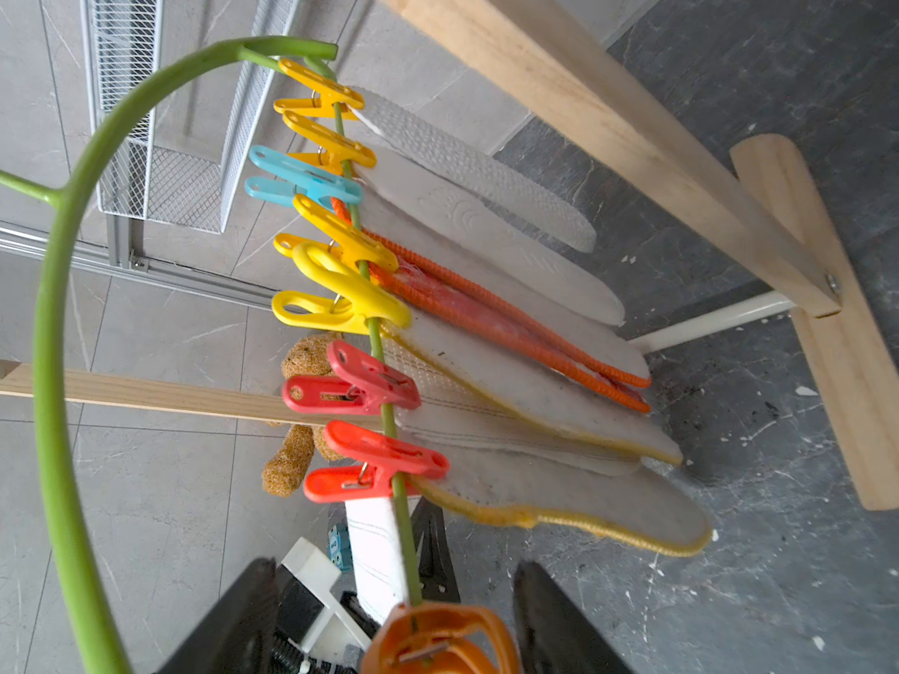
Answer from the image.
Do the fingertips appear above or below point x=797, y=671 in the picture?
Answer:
In the picture, the fingertips are above point x=797, y=671.
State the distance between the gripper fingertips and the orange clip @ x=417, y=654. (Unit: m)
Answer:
Looks like 0.015 m.
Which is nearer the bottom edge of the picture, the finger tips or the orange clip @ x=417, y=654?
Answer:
The orange clip @ x=417, y=654 is nearer the bottom of the picture than the finger tips.
